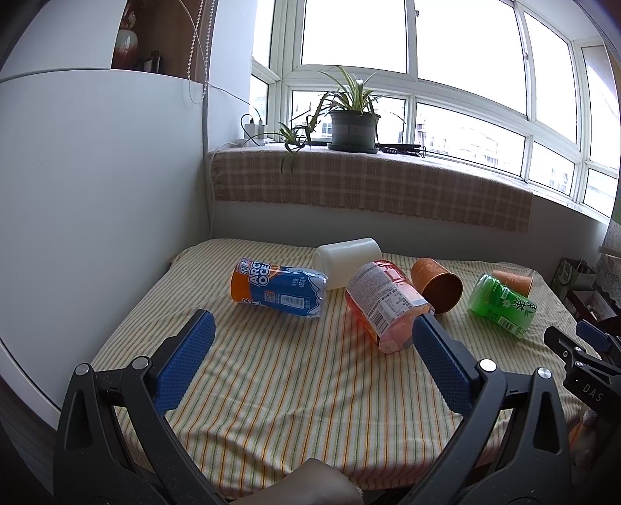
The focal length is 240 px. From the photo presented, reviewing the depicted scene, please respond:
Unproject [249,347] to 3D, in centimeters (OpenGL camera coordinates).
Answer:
(-7.5, -12.2, -26.4)

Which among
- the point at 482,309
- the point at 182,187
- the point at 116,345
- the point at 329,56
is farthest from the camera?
the point at 329,56

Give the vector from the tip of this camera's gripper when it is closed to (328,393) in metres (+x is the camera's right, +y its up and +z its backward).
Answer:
(0.017, -0.116, -0.083)

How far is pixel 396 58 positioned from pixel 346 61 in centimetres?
28.5

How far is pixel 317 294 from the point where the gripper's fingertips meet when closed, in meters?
0.164

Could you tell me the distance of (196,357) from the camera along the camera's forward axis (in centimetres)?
8.3

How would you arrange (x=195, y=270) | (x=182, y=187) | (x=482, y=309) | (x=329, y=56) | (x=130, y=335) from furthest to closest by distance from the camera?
(x=329, y=56) → (x=182, y=187) → (x=195, y=270) → (x=482, y=309) → (x=130, y=335)

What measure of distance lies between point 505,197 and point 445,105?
858mm

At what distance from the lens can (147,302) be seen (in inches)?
12.46

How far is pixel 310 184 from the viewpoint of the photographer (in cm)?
56.4

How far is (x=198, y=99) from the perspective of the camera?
47.2 cm

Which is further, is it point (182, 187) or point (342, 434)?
point (182, 187)

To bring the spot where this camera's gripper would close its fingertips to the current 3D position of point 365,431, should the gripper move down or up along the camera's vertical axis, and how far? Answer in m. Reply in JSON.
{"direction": "down", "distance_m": 0.138}

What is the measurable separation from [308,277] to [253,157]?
389 mm

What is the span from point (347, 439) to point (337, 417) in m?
0.027

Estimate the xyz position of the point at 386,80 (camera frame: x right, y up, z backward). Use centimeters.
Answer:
(39.5, 88.1, -100.3)

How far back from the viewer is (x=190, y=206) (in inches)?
21.28

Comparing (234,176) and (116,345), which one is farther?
(234,176)

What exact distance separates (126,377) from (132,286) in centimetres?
42.5

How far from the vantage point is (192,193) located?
0.542 meters

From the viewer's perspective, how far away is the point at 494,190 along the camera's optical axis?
0.489 meters

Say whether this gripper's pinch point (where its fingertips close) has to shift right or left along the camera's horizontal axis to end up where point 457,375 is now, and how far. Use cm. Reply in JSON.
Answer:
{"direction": "right", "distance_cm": 5.0}

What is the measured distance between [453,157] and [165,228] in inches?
56.23

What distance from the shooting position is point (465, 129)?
3.505 ft

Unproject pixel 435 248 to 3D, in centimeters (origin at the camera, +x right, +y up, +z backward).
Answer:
(32.8, -0.4, -57.6)

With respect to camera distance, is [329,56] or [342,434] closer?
[342,434]

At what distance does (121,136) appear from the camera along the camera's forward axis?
282 millimetres
